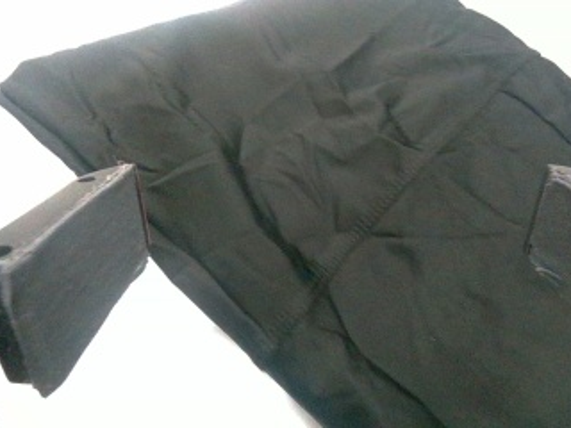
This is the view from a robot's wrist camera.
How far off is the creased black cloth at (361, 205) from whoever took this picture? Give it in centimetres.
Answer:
about 15.7 centimetres
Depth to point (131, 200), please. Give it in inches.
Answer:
about 3.3 inches
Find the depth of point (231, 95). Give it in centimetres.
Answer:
about 17.9 centimetres
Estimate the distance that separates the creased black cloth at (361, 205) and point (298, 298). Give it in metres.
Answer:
about 0.049 metres
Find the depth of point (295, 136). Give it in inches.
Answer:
about 6.8 inches
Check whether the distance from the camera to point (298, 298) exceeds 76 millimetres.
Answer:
yes
